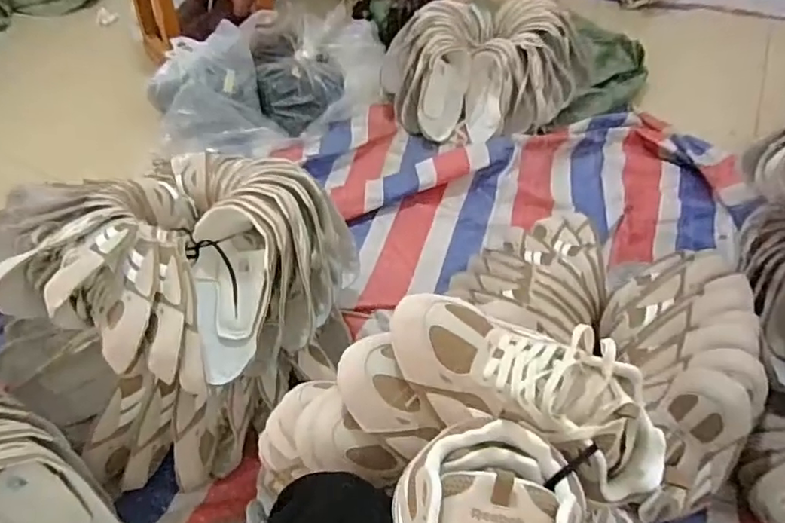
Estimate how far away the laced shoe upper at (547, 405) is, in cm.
51.4
